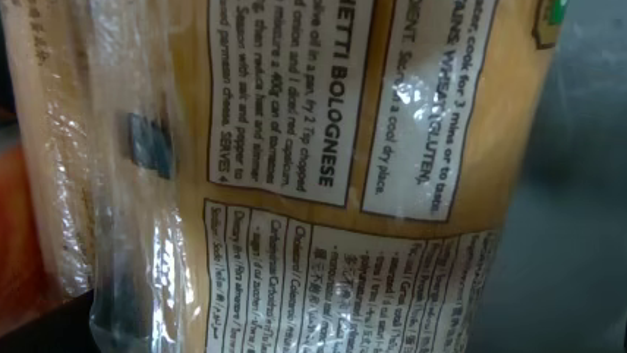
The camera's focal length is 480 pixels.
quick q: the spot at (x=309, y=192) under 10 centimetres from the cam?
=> Yes.
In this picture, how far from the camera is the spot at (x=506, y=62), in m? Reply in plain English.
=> Along the camera's viewing axis, the spot at (x=506, y=62) is 0.055 metres out.
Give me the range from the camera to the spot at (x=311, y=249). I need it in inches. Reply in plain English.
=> The spot at (x=311, y=249) appears at a camera distance of 2.7 inches.
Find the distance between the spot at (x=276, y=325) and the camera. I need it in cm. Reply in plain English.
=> The depth of the spot at (x=276, y=325) is 7.4 centimetres.
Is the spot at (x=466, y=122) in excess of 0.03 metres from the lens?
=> Yes.
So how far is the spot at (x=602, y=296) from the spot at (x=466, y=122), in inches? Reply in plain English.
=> From the spot at (x=602, y=296) to the spot at (x=466, y=122) it is 2.6 inches.
